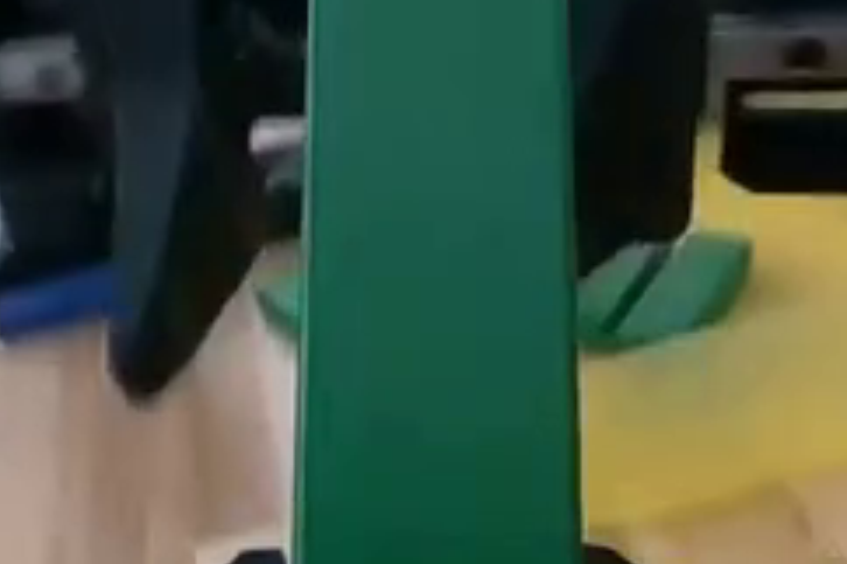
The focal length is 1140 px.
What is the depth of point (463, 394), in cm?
9.3
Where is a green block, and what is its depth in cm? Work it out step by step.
Position in the image: (435, 492)
Opposite edges: (302, 317), (572, 317)
Apparent size = 572 - 302 = 270 px
True size ≈ 2.2 cm
Distance = focal length × true size / apparent size = 1140 × 2.2 / 270 = 9.3 cm
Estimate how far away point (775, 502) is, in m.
0.336
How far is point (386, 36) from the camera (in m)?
0.098
